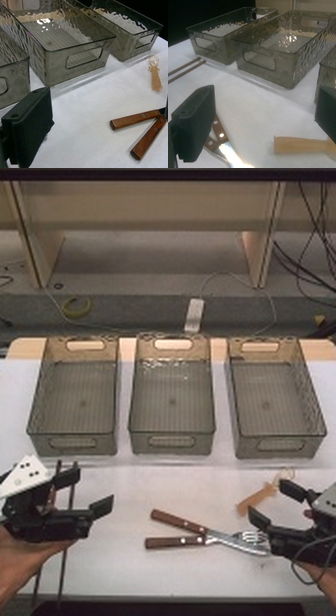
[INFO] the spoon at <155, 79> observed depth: 329 millimeters
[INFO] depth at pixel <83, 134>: 224 millimeters
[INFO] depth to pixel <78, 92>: 281 millimeters
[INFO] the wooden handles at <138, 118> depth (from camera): 246 millimeters
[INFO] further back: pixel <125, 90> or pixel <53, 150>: pixel <125, 90>
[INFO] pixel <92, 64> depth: 312 millimeters
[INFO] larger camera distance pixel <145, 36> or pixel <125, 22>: pixel <125, 22>
